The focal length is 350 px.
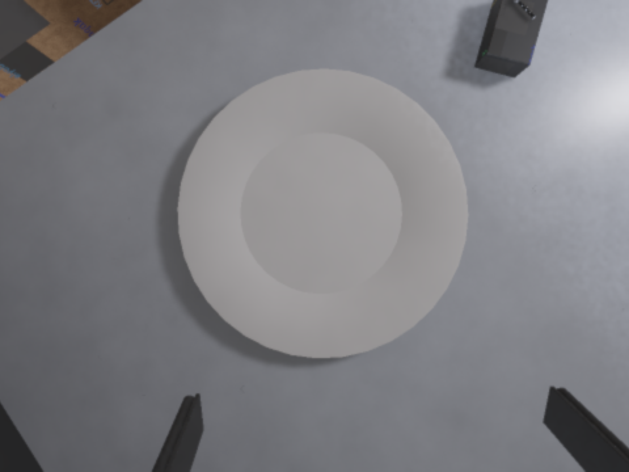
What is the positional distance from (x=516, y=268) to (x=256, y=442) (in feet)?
0.898

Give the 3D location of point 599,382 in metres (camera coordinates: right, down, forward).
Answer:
(0.242, 0.125, 0.311)

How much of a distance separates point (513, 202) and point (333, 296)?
177 mm

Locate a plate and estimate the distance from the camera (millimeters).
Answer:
(323, 213), 310 millimeters

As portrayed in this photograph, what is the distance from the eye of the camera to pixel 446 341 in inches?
12.25

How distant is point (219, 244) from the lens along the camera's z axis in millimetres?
302

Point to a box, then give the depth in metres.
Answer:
[510,37], 0.296 metres

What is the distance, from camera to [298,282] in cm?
30.8

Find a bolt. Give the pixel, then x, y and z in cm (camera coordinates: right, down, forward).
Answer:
(524,8), at (17.0, -18.4, 29.4)

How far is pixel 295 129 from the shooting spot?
0.310 meters

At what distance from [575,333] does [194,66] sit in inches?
16.15

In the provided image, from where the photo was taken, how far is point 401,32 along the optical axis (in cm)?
32.0

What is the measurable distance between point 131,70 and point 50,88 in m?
0.078

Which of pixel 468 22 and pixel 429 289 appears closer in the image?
pixel 429 289

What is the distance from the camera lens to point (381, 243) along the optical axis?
1.015 feet

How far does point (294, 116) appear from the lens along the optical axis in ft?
1.007

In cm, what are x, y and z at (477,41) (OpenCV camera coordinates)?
(14.4, -17.3, 32.0)

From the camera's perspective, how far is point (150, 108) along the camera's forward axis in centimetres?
31.6
